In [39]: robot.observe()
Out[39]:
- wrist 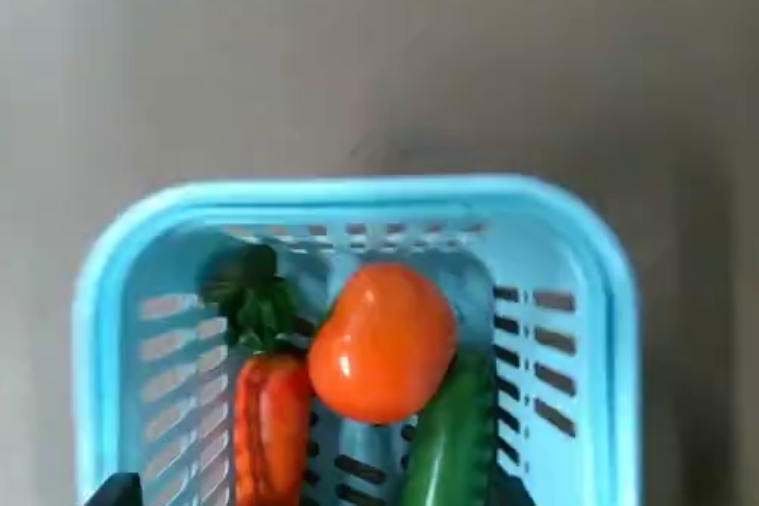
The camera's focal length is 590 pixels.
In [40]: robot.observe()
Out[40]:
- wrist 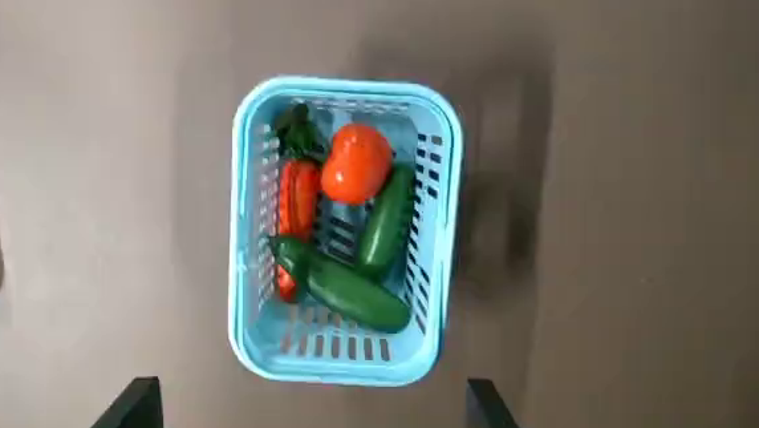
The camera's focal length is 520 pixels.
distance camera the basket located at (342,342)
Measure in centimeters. I'd estimate 53.2 cm.
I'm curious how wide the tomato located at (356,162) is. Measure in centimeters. About 6.7 cm across.
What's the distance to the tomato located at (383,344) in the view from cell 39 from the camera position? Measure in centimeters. Somewhere near 27.9 cm.
